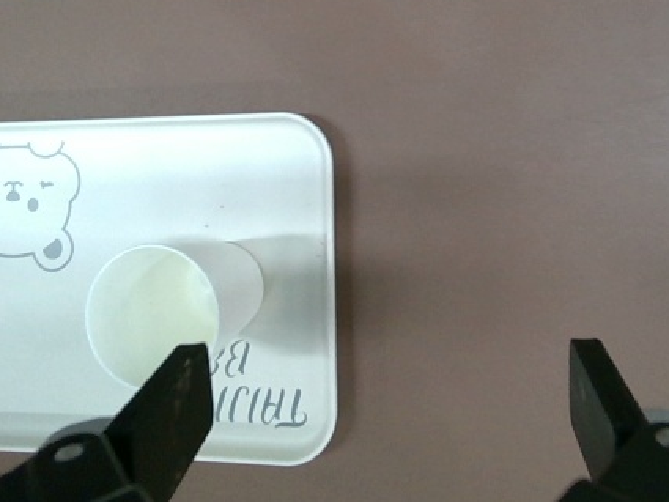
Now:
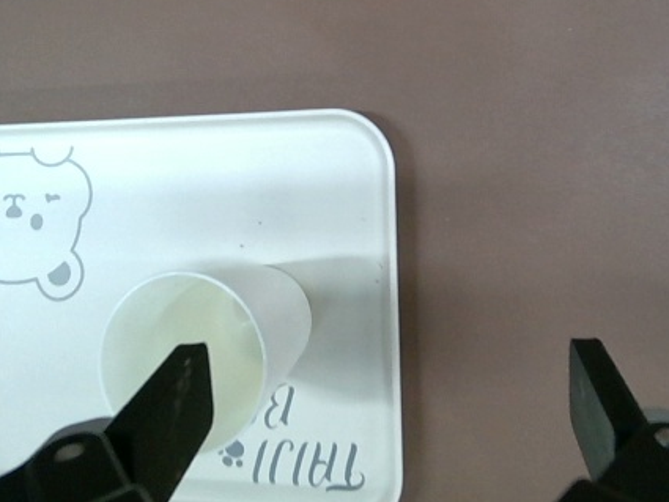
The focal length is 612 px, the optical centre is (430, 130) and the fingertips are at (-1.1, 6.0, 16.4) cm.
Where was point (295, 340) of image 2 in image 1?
[249, 304]
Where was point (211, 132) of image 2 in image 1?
[181, 130]
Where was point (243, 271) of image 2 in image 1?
[206, 247]
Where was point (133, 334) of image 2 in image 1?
[113, 299]
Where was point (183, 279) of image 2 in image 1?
[155, 251]
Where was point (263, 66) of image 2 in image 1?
[225, 75]
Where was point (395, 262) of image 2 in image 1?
[333, 240]
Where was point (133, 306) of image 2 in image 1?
[113, 274]
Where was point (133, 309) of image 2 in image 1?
[113, 277]
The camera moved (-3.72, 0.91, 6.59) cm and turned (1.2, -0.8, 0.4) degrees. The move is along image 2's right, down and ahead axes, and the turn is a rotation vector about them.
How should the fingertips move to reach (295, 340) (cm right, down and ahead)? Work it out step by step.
In image 1: (249, 304)
Lens distortion: small
Corrected for the turn = (249, 304) rotated by (-1.2, 0.8, -0.4) degrees = (258, 318)
Parallax in x = 258 - 295 = -37 px
Pixels from centre = 258 - 430 = -172 px
Depth = (focal length · move right - pixels from centre · move ahead) / parallax = (612 · (-3.72) - (-172) · 6.59) / (-37) = (-2276.64 - (-1133.48)) / (-37) = -1143.16 / (-37) = 30.9 cm
Right of the camera = (x - centre x) · depth / focal length = (295 - 430) · 30.9 / 612 = -6.8 cm
Down from the camera = (y - centre y) · depth / focal length = (340 - 130) · 30.9 / 612 = 10.6 cm
Offset = (right, down, depth) - fingertips = (-6.8, 10.6, 30.9) - (-1.1, 6.0, 16.4) = (-5.7, 4.6, 14.5) cm
Between the fingers? no
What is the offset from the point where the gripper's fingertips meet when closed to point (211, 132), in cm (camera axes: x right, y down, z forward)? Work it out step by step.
In image 1: (181, 130)
Lens distortion: small
Corrected for the turn = (181, 130) rotated by (-1.2, 0.8, -0.4) degrees = (191, 144)
Parallax in x = 191 - 211 = -20 px
Pixels from centre = 191 - 430 = -239 px
Depth = (focal length · move right - pixels from centre · move ahead) / parallax = (612 · (-3.72) - (-239) · 6.59) / (-20) = (-2276.64 - (-1575.01)) / (-20) = -701.63 / (-20) = 35.1 cm
Right of the camera = (x - centre x) · depth / focal length = (211 - 430) · 35.1 / 612 = -12.6 cm
Down from the camera = (y - centre y) · depth / focal length = (132 - 130) · 35.1 / 612 = 0.1 cm
Offset = (right, down, depth) - fingertips = (-12.6, 0.1, 35.1) - (-1.1, 6.0, 16.4) = (-11.5, -5.9, 18.7) cm
Between the fingers? no
